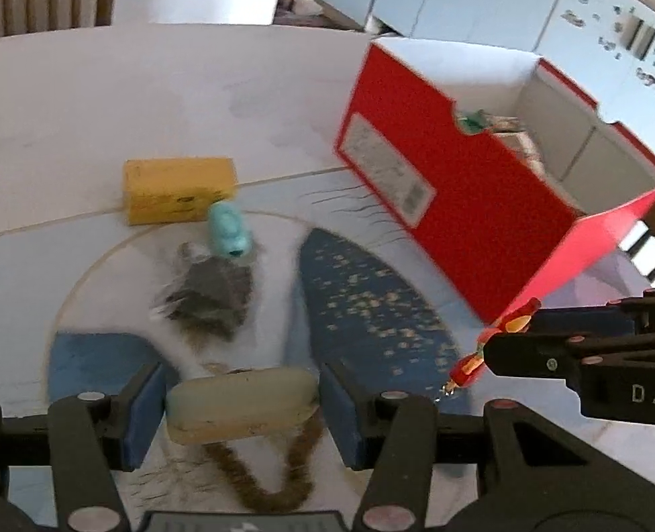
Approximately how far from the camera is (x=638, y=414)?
135mm

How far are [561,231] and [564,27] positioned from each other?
1992 millimetres

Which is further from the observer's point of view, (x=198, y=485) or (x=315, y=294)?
(x=315, y=294)

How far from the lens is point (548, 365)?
17.9 cm

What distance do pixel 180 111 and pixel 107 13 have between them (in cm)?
80.2

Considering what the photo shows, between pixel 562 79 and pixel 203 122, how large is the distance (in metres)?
0.403

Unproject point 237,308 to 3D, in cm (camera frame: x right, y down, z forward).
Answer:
(-4.7, 2.3, 26.3)

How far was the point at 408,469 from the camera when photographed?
0.076m

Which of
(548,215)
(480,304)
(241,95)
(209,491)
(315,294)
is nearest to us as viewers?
(209,491)

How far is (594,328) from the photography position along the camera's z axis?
216 millimetres

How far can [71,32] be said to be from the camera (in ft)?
1.508

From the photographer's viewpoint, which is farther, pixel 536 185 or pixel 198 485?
pixel 536 185

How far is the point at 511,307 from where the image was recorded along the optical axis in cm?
33.3

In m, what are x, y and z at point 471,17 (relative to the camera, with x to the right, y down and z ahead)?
(0.731, -1.167, 2.128)

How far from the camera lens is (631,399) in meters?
0.137

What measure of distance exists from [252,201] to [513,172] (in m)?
0.185

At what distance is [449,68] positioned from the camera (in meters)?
0.446

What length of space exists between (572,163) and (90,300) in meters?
0.518

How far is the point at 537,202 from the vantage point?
292 millimetres

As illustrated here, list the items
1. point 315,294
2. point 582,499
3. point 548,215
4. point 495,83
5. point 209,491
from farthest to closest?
point 495,83
point 315,294
point 548,215
point 209,491
point 582,499

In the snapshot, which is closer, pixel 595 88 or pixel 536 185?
pixel 536 185

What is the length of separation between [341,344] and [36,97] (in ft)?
1.093

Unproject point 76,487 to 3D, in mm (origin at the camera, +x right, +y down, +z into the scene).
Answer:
(-36, 34, 63)
